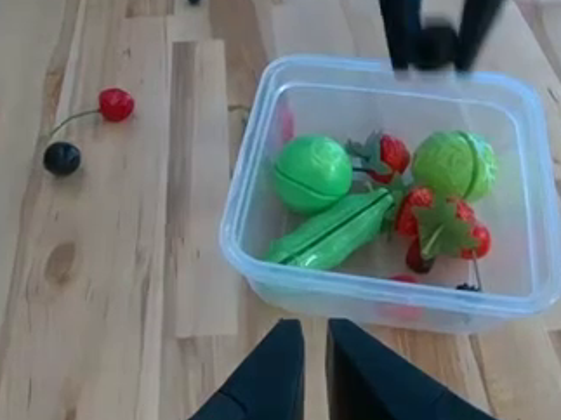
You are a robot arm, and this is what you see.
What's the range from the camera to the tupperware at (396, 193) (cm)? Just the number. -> 38.4
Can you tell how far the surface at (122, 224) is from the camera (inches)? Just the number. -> 14.6
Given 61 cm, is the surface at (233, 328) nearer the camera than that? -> Yep.
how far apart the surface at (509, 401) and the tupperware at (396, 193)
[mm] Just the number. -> 148
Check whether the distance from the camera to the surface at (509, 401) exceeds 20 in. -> Nope.
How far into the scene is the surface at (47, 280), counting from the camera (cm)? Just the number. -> 34.3
